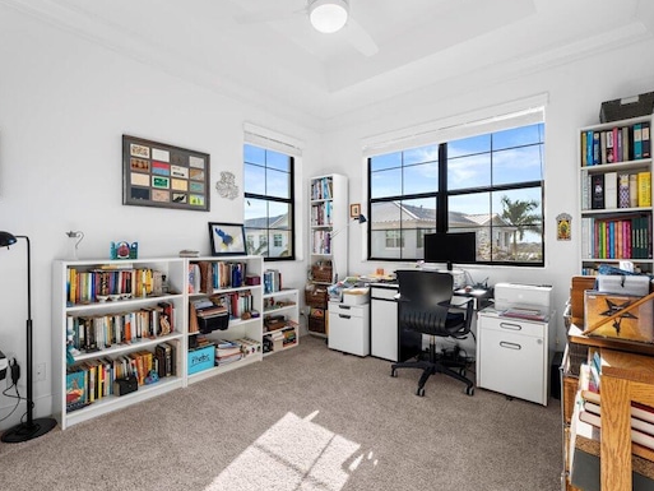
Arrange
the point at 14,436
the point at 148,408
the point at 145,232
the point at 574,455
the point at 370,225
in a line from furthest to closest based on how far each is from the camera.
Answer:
1. the point at 370,225
2. the point at 145,232
3. the point at 148,408
4. the point at 14,436
5. the point at 574,455

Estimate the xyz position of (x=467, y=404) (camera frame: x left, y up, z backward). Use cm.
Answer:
(-105, -120, -264)

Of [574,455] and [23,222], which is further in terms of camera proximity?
[23,222]

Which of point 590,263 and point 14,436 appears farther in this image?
point 590,263

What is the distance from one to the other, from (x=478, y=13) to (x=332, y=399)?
10.9 feet

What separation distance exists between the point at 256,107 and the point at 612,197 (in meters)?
3.42

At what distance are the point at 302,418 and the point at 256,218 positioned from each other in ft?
7.79

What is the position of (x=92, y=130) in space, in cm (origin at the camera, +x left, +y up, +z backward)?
(182, 89, -260)

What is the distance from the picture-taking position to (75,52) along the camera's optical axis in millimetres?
2507

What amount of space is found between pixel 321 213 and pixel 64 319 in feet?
9.53

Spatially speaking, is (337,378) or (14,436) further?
(337,378)

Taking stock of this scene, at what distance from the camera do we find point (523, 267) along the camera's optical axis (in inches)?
132

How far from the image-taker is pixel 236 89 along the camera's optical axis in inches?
142

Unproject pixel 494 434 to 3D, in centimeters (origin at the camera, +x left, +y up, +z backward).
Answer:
(-106, -120, -224)

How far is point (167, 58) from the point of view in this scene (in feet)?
9.86

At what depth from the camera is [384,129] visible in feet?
13.9

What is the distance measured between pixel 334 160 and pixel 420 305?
2503 mm

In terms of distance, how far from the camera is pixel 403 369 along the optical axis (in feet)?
11.0

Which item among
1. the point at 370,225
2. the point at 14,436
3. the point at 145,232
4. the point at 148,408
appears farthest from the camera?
the point at 370,225

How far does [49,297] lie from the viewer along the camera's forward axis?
2391 mm

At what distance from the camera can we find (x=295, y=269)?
440 centimetres

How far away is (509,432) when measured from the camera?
2.25 metres

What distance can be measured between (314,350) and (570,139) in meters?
3.20
